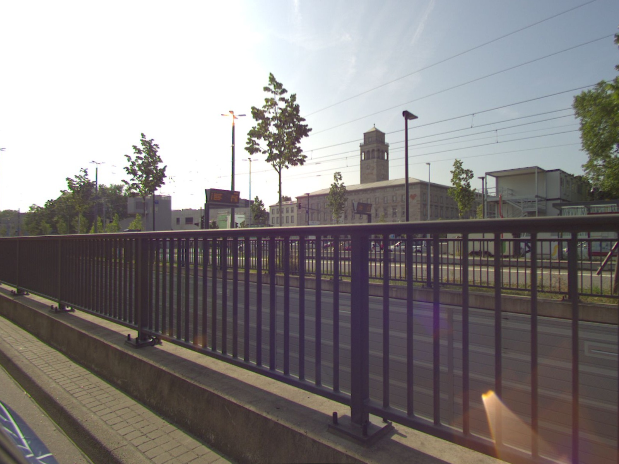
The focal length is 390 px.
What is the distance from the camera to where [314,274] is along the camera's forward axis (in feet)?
39.4

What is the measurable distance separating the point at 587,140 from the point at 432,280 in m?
43.5

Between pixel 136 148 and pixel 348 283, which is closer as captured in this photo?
pixel 348 283

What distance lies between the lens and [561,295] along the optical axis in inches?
291

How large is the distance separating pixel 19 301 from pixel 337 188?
25633 millimetres

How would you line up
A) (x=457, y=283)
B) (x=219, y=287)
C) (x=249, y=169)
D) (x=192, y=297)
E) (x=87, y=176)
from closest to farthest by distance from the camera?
(x=457, y=283) < (x=219, y=287) < (x=192, y=297) < (x=87, y=176) < (x=249, y=169)

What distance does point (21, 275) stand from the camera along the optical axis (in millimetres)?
6752

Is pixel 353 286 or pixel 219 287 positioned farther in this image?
pixel 219 287

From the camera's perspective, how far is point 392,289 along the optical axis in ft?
26.8

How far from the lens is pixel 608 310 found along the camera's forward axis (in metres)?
5.59

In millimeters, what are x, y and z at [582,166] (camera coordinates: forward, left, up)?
(46439, -33447, 7844)

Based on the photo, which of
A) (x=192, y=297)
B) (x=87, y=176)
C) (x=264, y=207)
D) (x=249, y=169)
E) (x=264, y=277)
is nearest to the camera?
(x=264, y=277)

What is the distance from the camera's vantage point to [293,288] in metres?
10.2

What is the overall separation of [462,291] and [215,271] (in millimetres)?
10174

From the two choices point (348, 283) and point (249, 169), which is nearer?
point (348, 283)

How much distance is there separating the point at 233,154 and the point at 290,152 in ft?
100

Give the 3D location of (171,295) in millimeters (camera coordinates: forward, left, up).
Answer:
(14487, 5127, -2297)

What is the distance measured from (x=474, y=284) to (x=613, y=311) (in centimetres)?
209

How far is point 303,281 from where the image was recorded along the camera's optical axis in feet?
32.8

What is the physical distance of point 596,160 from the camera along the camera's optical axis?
44.6 metres

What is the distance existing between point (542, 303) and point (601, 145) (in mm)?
43062

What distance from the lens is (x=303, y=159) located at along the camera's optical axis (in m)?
13.3

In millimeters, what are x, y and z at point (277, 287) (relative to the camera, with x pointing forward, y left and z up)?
(10537, 857, -1472)
